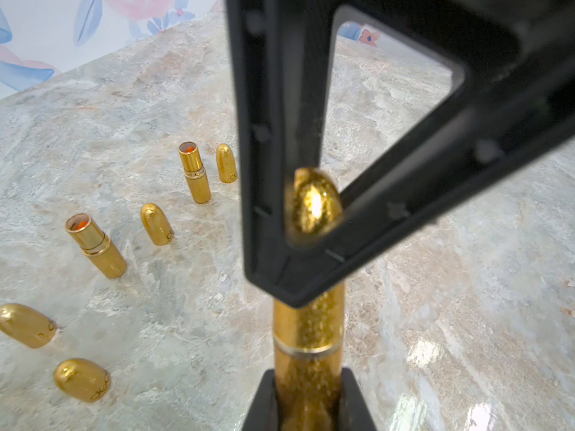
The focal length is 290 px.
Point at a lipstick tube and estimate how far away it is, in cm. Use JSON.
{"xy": [188, 150], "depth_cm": 26.1}
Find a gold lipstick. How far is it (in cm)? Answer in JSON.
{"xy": [100, 251], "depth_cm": 22.1}
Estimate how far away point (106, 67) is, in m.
0.446
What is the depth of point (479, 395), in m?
0.207
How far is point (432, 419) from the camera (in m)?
0.196
